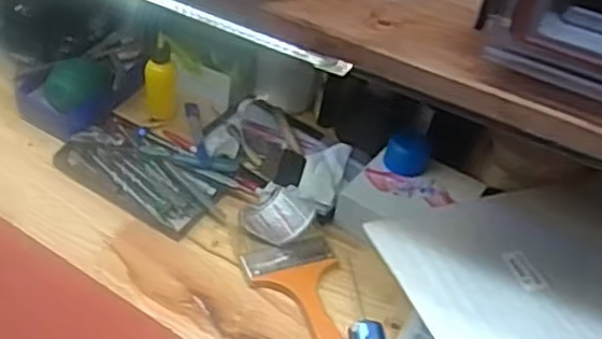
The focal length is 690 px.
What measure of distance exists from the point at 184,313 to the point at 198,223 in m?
0.105

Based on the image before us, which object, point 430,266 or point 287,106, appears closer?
point 430,266

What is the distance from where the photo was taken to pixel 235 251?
2.195 ft

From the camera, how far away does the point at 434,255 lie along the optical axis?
61.2 cm

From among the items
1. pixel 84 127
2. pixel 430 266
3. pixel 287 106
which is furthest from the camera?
pixel 287 106

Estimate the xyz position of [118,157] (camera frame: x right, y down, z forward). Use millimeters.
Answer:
(-193, -13, 717)

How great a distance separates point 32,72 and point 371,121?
36.8 centimetres

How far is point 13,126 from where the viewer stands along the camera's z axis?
741mm

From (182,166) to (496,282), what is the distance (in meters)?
0.310

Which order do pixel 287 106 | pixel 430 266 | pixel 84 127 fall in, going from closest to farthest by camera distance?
pixel 430 266
pixel 84 127
pixel 287 106

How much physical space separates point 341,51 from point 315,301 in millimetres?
283

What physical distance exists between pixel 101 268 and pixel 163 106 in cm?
23.2

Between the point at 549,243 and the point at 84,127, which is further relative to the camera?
the point at 84,127

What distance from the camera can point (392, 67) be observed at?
1.396 ft

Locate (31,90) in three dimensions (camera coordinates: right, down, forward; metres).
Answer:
(-0.298, -0.089, 0.732)

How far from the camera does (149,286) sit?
62.5 cm

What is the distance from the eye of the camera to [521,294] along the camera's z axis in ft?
1.935

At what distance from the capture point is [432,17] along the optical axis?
443 mm

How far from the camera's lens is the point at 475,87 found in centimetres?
41.4

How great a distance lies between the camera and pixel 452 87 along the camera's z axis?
420 mm

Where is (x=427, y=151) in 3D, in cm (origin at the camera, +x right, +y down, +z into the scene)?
(11.6, -1.7, 71.7)

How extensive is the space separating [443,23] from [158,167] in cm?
36.4
